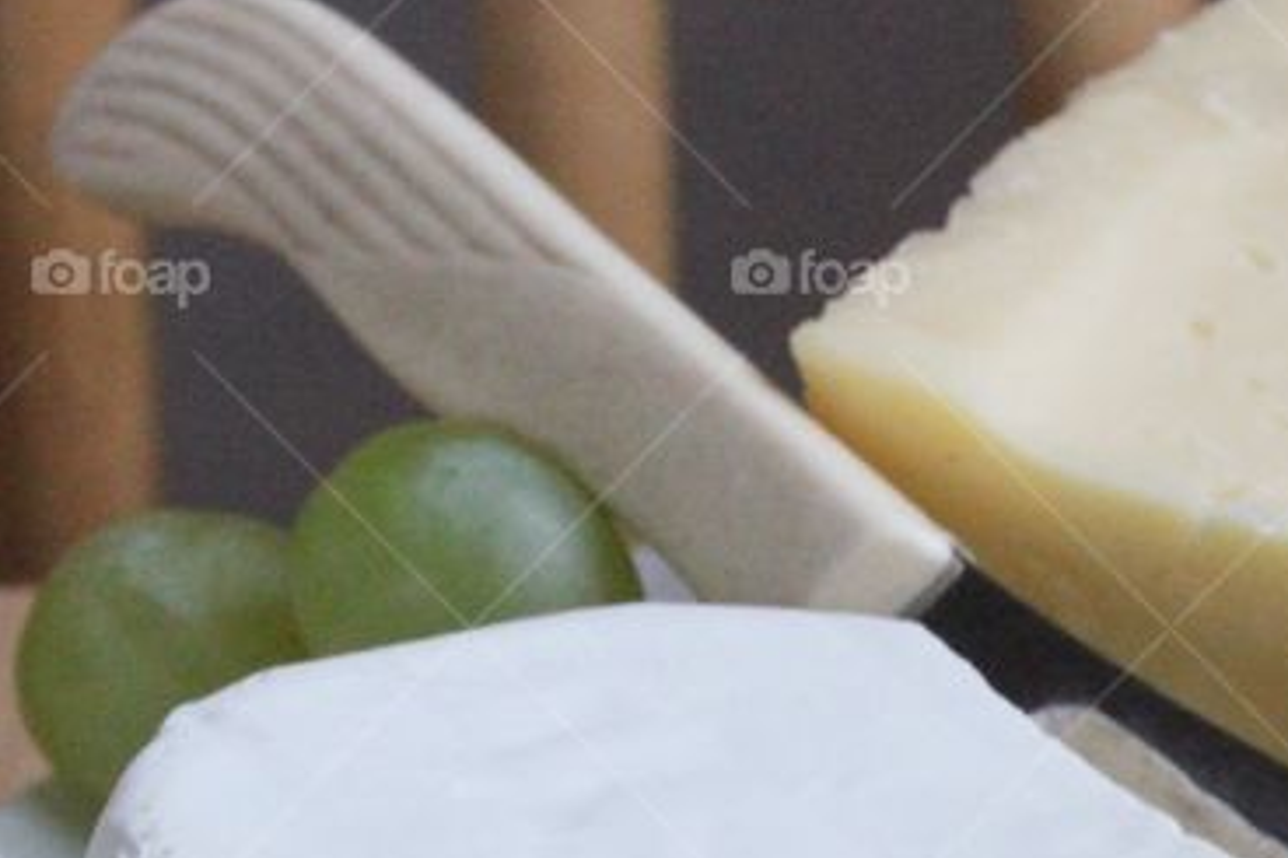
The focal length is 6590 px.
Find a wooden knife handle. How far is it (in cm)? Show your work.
Location: (488, 292)
Edges: (124, 33), (922, 600)
Size in pixels = √((922 - 124)² + (600 - 33)²) = 979 px
Physical size ≈ 7.5 cm
Distance = focal length · physical size / size in pixels = 6590 · 7.5 / 979 = 50.5 cm
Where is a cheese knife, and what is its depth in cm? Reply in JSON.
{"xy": [859, 544], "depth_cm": 49.4}
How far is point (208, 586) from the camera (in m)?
0.501
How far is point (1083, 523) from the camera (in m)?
0.531
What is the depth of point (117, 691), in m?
0.496
